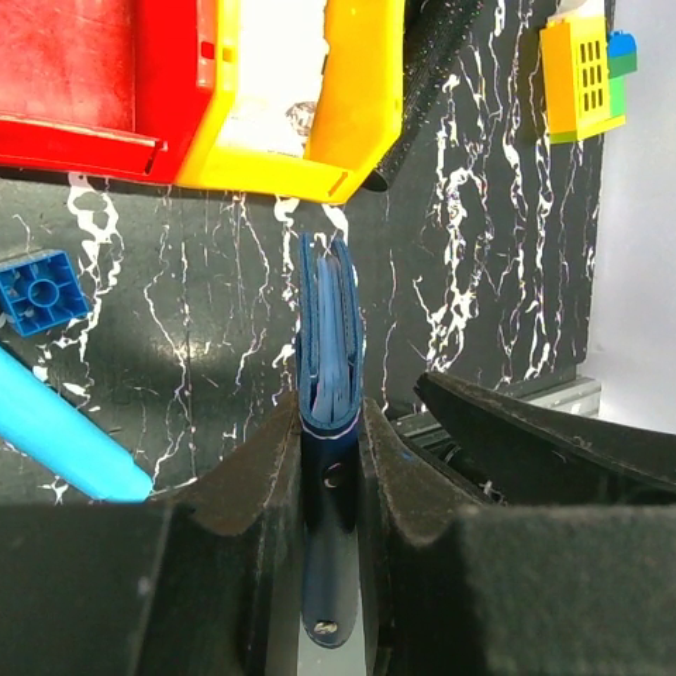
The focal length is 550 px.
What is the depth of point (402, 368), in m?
0.479
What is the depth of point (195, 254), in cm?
34.4
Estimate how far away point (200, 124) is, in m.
0.269
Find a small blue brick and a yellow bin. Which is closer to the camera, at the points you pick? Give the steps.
Small blue brick: pixel (35, 288), depth ≈ 26.0 cm
Yellow bin: pixel (358, 111), depth ≈ 34.2 cm
Comparison: 26.0 < 34.2
Closer to the camera: small blue brick
